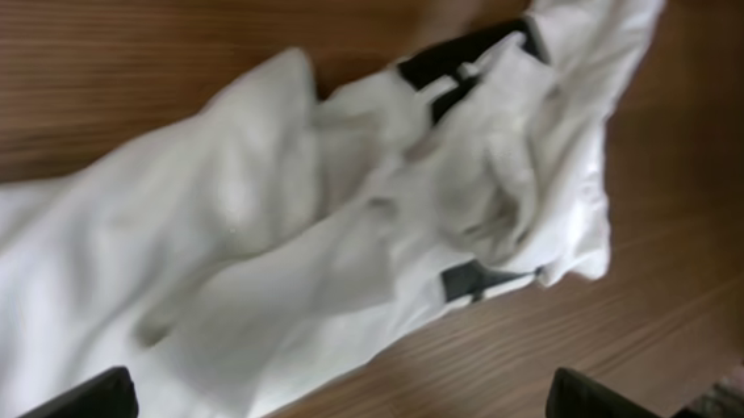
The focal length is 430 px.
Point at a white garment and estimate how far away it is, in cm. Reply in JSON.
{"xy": [293, 264], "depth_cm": 21.4}
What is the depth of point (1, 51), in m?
0.143
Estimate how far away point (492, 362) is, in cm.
32.6
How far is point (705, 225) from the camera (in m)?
0.475
